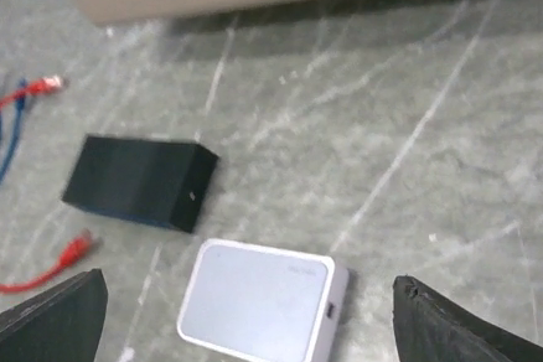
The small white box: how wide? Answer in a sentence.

The small white box is roughly 7.1 cm across.

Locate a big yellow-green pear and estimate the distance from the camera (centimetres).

I can't see the big yellow-green pear here.

